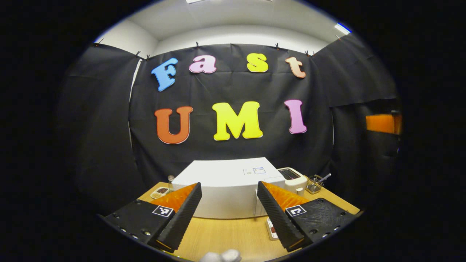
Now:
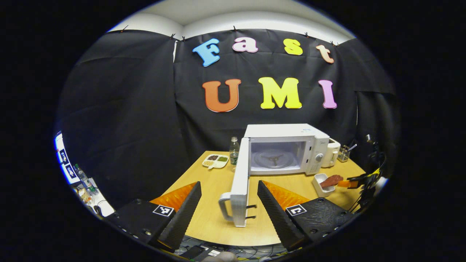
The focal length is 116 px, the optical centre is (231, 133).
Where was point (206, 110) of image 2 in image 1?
[158, 141]
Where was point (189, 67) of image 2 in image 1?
[146, 91]
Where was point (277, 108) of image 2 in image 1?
[233, 140]
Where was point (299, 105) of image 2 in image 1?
[259, 134]
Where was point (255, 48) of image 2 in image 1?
[213, 68]
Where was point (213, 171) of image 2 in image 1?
hidden
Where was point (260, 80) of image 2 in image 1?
[214, 106]
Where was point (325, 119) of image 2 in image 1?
[293, 146]
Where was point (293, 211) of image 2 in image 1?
on the gripper
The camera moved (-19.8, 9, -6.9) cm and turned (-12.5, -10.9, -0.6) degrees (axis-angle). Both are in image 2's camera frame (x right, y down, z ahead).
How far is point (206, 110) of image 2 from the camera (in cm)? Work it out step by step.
Match in image 1: (158, 141)
Lens distortion: too large to triangulate
Depth by eye: about 88.9 cm
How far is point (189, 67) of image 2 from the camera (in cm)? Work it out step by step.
Match in image 1: (146, 91)
Lens distortion: too large to triangulate
Depth by eye: about 79.6 cm
